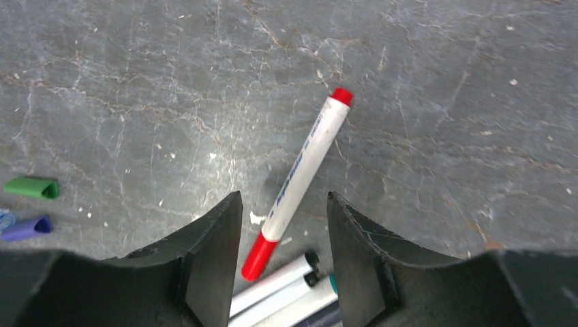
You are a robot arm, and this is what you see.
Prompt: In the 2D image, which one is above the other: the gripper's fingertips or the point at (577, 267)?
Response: the gripper's fingertips

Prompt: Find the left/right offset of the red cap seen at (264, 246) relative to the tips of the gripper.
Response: 1.2 cm left

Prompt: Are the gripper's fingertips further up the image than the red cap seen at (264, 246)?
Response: yes

